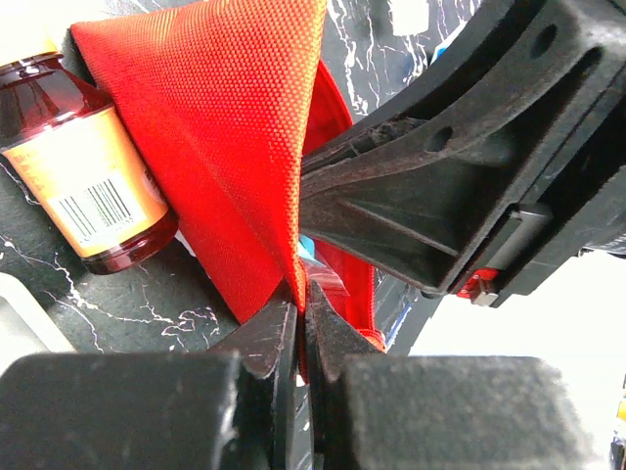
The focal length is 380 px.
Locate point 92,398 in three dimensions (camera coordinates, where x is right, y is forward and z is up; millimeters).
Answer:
(-18, 31, -13)

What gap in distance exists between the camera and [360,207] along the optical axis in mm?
139

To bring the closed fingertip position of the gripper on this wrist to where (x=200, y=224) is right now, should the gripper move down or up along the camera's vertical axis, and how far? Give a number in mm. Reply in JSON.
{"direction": "up", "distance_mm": 24}

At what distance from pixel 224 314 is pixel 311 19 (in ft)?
0.65

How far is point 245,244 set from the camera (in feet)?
0.47

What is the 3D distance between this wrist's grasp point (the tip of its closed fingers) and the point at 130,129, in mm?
92

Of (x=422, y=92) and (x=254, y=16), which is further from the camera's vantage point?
(x=422, y=92)

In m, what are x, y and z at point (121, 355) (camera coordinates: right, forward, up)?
(-0.016, 0.034, -0.010)

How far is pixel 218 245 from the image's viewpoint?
0.539 feet

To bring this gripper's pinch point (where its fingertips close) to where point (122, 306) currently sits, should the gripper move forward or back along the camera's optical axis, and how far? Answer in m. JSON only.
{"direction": "forward", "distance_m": 0.051}

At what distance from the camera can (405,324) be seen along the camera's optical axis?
0.44m

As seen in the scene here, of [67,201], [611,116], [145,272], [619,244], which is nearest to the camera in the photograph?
[611,116]

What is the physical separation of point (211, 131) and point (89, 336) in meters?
0.14

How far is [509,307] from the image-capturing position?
30.16 inches

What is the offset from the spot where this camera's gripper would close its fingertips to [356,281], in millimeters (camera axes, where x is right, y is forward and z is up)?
(26, 37, -2)

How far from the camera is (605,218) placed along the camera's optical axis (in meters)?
0.10

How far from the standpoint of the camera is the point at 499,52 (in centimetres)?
11.5

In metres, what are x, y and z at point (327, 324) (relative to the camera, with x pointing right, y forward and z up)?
(0.005, 0.095, -0.022)

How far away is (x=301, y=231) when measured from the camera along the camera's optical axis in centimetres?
15.5

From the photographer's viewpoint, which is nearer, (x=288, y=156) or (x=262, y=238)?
(x=288, y=156)

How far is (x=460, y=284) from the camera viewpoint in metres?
0.14

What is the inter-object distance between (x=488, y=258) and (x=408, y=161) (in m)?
0.04

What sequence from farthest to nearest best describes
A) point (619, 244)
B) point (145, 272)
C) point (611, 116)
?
point (145, 272)
point (619, 244)
point (611, 116)

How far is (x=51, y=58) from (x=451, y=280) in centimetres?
16.8

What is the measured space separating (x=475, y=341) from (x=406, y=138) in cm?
61.2
